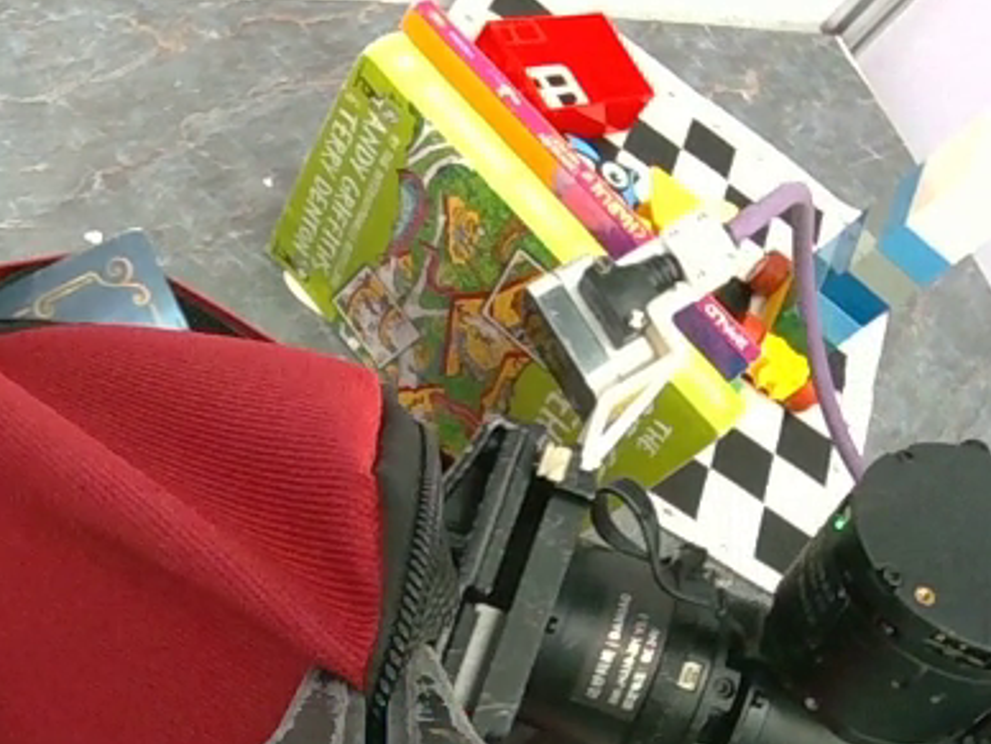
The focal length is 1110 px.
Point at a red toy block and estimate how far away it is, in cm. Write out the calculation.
Location: (563, 60)
Endpoints: (527, 18), (631, 123)
Apparent size = sqrt((631 - 527)^2 + (123 - 18)^2) = 148 px
Actual size ≈ 8.7 cm
Distance = focal length * actual size / apparent size = 1110 * 8.7 / 148 = 65.2 cm
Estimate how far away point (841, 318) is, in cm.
58.4
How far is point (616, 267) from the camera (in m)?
0.313
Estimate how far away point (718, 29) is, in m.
0.775
